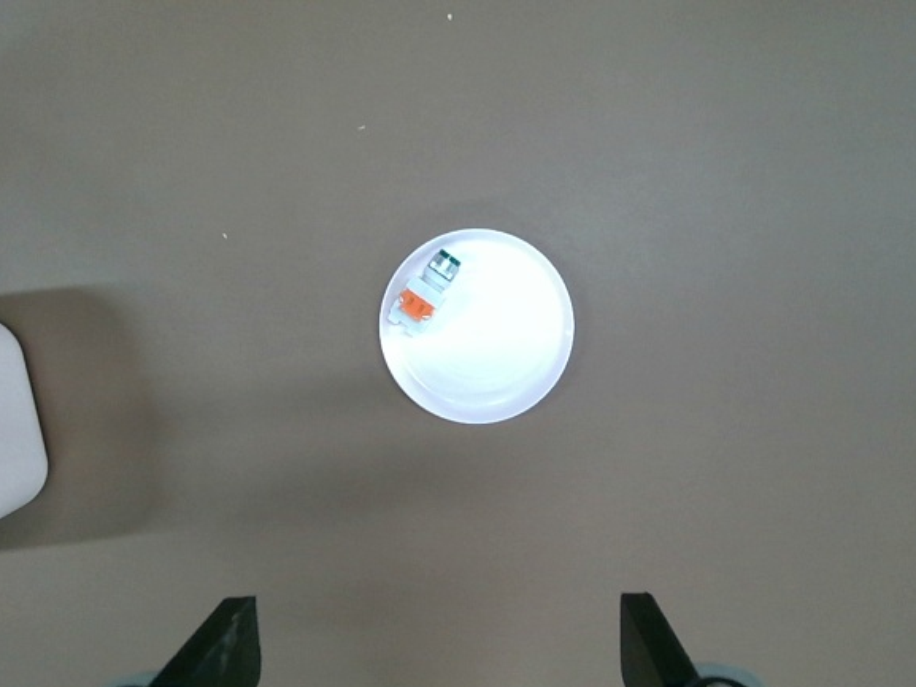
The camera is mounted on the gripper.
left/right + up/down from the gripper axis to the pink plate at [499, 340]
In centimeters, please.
right 3.3; up 5.1
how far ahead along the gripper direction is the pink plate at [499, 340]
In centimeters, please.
43.8
